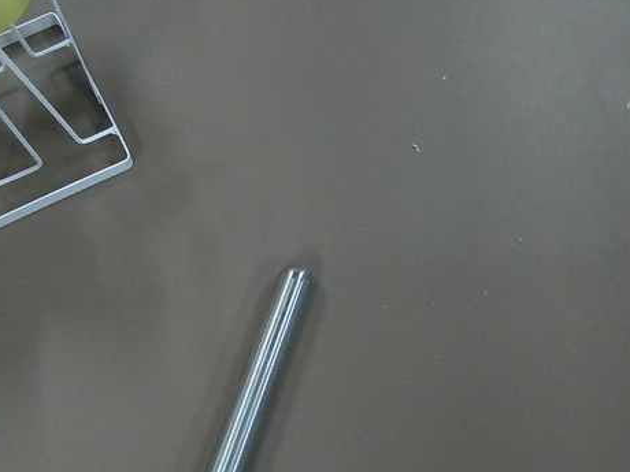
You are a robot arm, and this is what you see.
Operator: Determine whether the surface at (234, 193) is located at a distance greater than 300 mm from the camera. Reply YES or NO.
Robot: YES
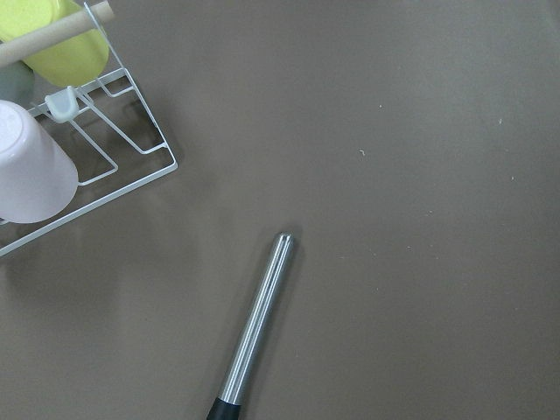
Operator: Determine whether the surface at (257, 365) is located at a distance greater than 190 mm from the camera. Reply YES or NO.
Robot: YES
